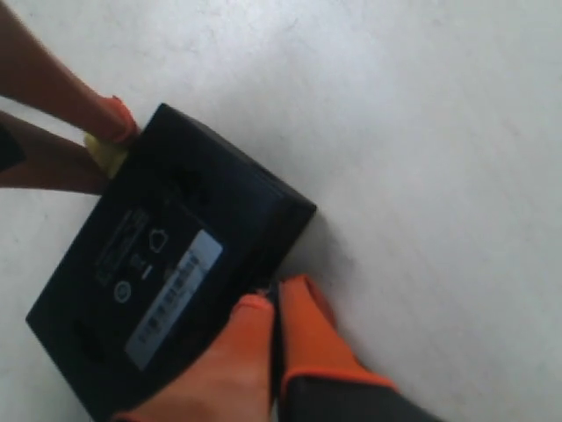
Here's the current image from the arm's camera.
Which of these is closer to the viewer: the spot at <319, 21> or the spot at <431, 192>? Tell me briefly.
Should be the spot at <431, 192>.
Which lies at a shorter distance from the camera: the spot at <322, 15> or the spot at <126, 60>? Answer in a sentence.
The spot at <322, 15> is nearer.
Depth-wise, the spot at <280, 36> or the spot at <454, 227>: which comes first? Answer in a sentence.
It's the spot at <454, 227>.
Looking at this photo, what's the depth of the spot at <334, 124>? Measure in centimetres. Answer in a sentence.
The camera is 13.7cm from the spot at <334, 124>.
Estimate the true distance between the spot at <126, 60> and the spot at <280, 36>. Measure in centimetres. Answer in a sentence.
I get 6.8cm.
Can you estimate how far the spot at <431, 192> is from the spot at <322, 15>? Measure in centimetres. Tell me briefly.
Estimated: 7.0cm.
